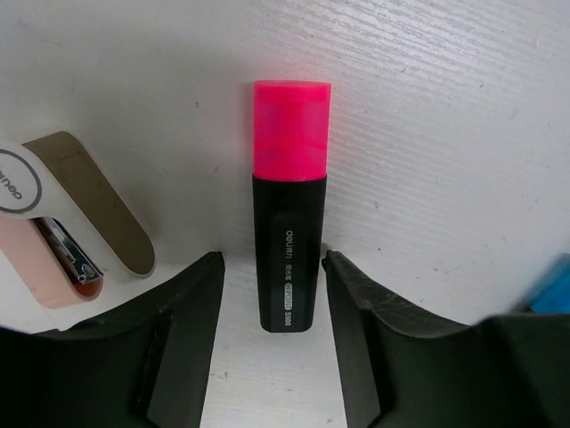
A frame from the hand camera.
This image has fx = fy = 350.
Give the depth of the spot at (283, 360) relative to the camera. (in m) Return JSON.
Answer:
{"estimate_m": 0.176}
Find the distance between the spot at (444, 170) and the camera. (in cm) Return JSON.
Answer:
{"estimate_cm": 14.1}
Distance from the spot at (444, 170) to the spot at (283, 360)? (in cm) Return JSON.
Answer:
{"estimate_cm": 11.8}
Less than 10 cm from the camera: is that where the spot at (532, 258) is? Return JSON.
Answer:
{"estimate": false}
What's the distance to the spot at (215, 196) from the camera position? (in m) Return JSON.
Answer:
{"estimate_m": 0.140}
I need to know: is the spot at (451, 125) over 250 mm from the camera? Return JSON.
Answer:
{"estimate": false}
